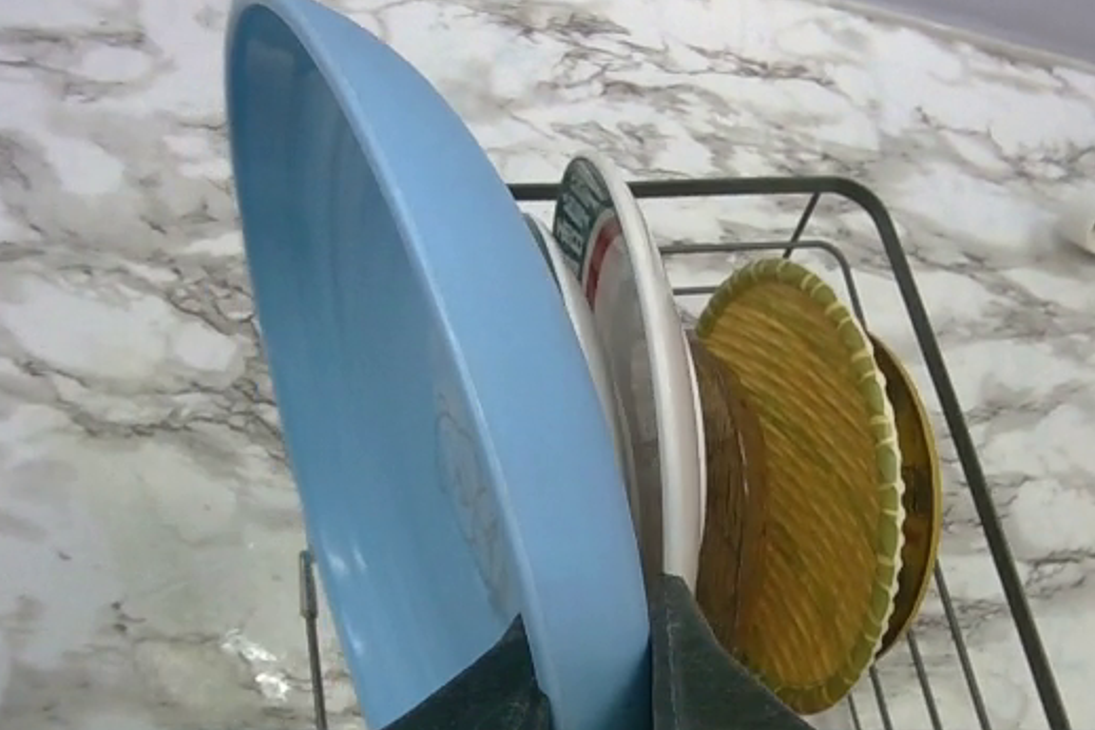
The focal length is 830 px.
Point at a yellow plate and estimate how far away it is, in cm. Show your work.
Position in the image: (781, 330)
Endpoints: (785, 260), (832, 703)
Size in the image = sqrt((832 - 785)^2 + (703 - 260)^2) = 445 px
Real size: about 15.8 cm
Distance from the camera = focal length * real size / size in the image = 830 * 15.8 / 445 = 29.5 cm
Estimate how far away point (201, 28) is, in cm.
47.4
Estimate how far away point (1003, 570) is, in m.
0.326
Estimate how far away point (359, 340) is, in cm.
22.5
